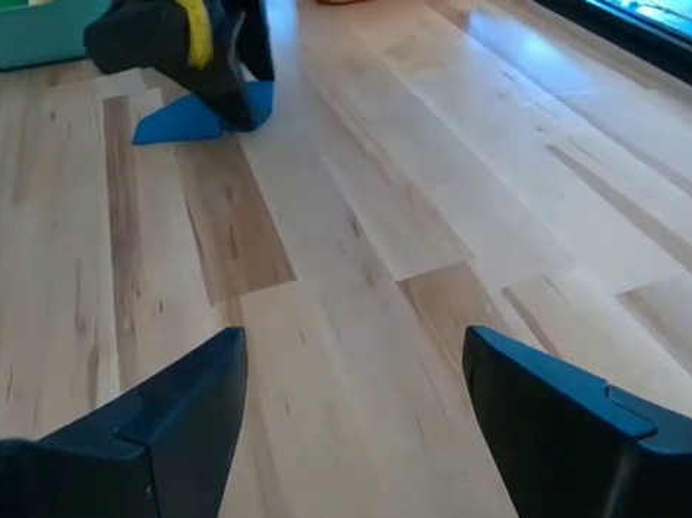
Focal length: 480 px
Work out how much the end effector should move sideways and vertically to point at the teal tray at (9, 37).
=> left 10.3 in, then up 3.8 in
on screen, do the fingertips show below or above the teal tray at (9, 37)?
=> below
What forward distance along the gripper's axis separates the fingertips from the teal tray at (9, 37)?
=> roughly 13.0 in
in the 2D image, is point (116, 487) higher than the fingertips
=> no
